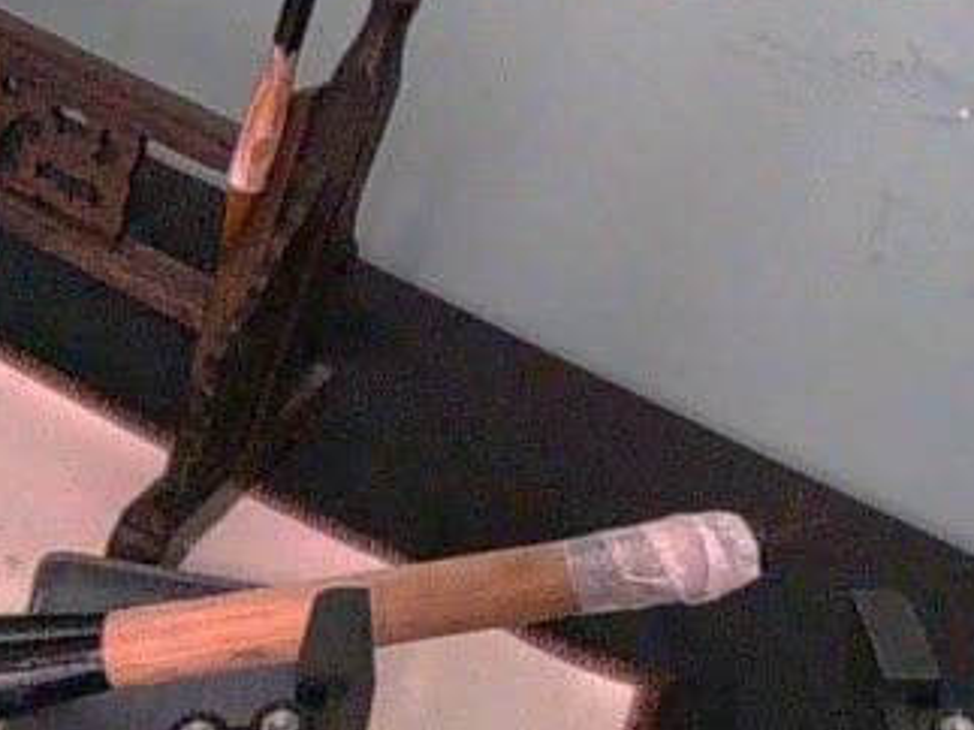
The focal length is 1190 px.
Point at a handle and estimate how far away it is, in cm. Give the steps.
Location: (701, 553)
Opposite edges: (104, 645), (757, 548)
Apparent span = sqrt((757 - 104)^2 + (645 - 548)^2) = 660 px
True span: about 11.4 cm
Depth = focal length * true span / apparent span = 1190 * 11.4 / 660 = 20.6 cm
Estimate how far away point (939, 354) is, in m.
0.449
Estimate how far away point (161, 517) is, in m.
0.299
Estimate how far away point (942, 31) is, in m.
0.407
